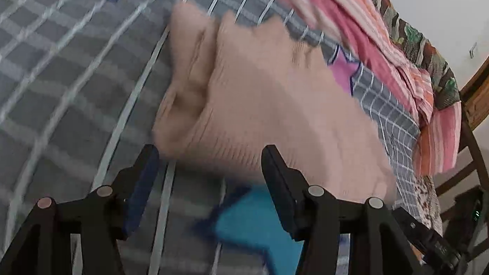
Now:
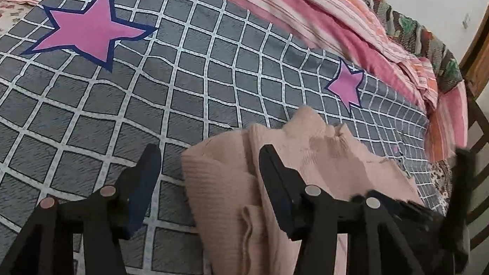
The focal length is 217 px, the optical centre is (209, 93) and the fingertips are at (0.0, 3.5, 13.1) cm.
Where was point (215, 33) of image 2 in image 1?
out of view
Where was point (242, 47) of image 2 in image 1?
[242, 13]
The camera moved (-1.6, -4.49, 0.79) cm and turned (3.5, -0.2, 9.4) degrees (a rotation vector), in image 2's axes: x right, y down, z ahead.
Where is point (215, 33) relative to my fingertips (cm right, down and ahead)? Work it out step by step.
Same point in image 1: out of view, so can't triangulate
Depth by eye ≈ 32.0 cm
Right of the camera ≈ 0.8 cm
Down from the camera ≈ -9.0 cm
From the fingertips = (right, down, depth) - fingertips = (0.8, -9.0, 32.0) - (0.0, 3.5, 13.1) = (0.8, -12.5, 18.9) cm
Would closing now pinch that exact spot? no
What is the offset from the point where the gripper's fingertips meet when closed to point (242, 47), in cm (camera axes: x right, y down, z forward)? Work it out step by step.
Same point in image 1: (242, 13)
Lens distortion: too large to triangulate
Depth by eye ≈ 33.0 cm
Right of the camera ≈ 5.0 cm
Down from the camera ≈ -7.2 cm
From the fingertips = (right, down, depth) - fingertips = (5.0, -7.2, 33.0) - (0.0, 3.5, 13.1) = (5.0, -10.7, 19.9) cm
Would closing now pinch that exact spot? no
